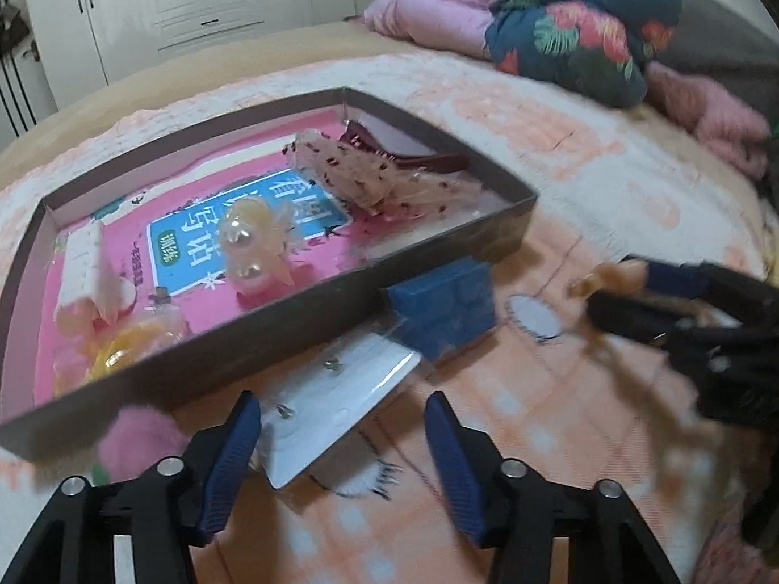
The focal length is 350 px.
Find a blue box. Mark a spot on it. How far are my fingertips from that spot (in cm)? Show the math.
Where the fingertips would meet: pixel (340, 406), depth ≈ 13.1 cm
Blue box: pixel (446, 306), depth ≈ 12.9 cm
Ahead = object depth − fingertip depth = 12.9 − 13.1 = -0.2 cm
Right of the fingertips ≈ 4.0 cm
Down from the fingertips ≈ -3.8 cm
Straight-line distance = √(ahead² + right² + down²) = √((-0.2)² + 4.0² + (-3.8)²) = 5.5 cm
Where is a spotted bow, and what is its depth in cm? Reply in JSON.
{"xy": [369, 172], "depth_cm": 16.8}
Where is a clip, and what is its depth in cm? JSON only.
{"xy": [604, 277], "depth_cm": 11.8}
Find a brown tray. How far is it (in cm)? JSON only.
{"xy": [283, 317], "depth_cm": 12.5}
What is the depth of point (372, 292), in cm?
13.9
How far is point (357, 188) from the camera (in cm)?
16.7
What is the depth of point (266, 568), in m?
0.09
